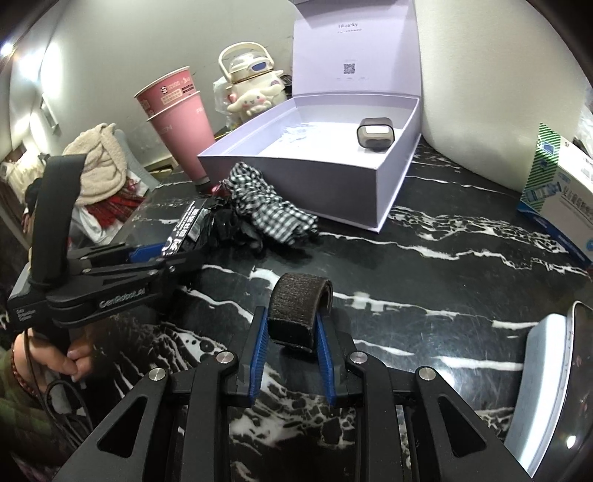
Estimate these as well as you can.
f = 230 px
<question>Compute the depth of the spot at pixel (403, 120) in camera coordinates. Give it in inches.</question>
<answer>Close to 10.5in.</answer>
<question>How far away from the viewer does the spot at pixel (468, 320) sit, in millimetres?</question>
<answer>Depth: 111mm.</answer>
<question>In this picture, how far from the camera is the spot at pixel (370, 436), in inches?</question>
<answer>1.7in, roughly.</answer>
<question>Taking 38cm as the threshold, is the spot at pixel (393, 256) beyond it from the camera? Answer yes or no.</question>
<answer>no</answer>
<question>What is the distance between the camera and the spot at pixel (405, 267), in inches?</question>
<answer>Estimated at 5.9in.</answer>
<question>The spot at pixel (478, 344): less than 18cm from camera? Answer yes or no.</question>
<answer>yes</answer>
